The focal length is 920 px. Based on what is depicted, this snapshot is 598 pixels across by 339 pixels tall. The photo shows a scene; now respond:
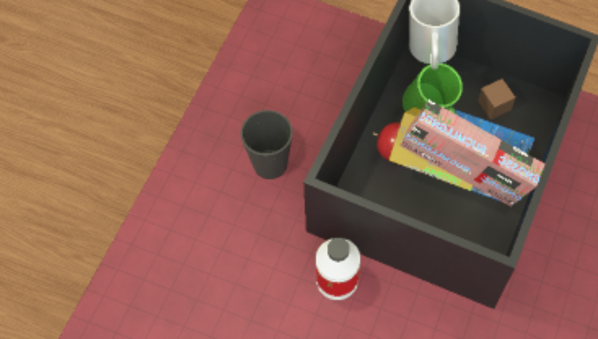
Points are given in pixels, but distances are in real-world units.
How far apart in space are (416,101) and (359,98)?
0.12 meters

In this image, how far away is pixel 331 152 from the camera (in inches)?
50.17

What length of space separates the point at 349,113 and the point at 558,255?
15.18 inches

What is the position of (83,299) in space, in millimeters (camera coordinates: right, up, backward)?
(-302, -183, -1350)

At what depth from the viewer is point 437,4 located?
1372 millimetres

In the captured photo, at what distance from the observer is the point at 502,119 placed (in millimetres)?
1458

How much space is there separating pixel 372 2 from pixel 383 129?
3.650 ft

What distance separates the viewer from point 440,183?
4.630ft

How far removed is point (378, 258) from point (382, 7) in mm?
1228

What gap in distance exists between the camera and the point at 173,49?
2.39 meters

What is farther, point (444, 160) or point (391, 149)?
point (391, 149)

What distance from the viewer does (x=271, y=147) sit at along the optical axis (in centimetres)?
143.9

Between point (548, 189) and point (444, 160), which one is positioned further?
point (548, 189)

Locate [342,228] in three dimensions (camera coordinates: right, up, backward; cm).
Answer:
(6.3, -8.4, -131.2)

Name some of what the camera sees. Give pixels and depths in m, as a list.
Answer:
- block (496, 98): 1.431 m
- box (471, 154): 1.224 m
- mug (434, 38): 1.316 m
- bottle (338, 268): 1.250 m

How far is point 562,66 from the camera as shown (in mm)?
1410

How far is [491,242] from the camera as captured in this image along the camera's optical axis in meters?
1.36
